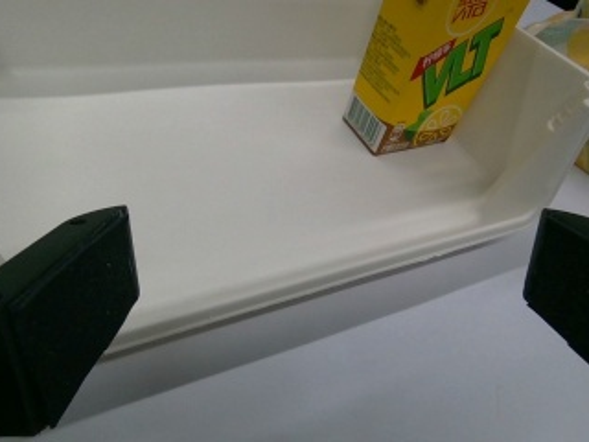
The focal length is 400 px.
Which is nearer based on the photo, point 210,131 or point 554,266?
point 554,266

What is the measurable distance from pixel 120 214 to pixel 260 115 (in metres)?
0.19

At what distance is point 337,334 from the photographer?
16.9cm

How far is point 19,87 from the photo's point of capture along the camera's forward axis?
0.761 ft

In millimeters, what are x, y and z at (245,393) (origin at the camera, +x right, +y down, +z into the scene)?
(-18, 63, 146)

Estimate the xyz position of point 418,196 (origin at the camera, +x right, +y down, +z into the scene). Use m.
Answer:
(0.074, -0.015, 0.236)

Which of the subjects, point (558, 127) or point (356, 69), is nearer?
point (558, 127)

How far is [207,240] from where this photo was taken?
7.42 inches

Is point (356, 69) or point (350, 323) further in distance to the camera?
point (356, 69)

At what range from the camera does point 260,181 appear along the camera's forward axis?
0.22 metres

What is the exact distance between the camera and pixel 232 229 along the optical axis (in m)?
0.20

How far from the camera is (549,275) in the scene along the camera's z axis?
84 mm

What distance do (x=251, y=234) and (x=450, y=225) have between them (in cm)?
11.2

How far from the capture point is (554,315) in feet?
0.27

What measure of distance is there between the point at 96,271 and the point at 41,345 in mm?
17

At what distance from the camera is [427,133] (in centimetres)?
25.8

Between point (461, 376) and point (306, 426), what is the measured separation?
7.0 cm

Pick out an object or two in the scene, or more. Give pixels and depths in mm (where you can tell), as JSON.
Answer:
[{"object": "carton", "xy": [429, 74], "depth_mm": 216}, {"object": "tray wall", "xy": [551, 118]}]
